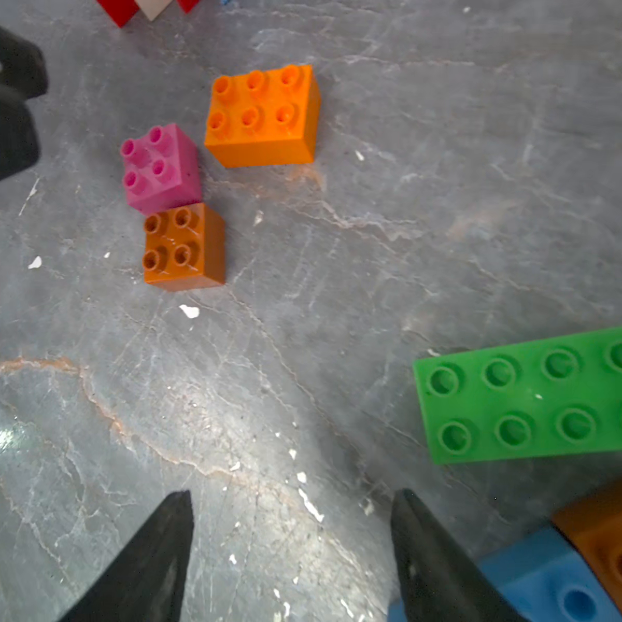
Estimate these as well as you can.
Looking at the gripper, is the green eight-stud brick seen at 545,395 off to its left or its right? right
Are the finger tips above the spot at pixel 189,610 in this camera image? yes
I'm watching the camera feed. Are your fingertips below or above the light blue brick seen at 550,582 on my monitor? above
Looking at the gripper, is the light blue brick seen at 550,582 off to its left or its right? right
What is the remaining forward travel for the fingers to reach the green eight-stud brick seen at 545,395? 21mm
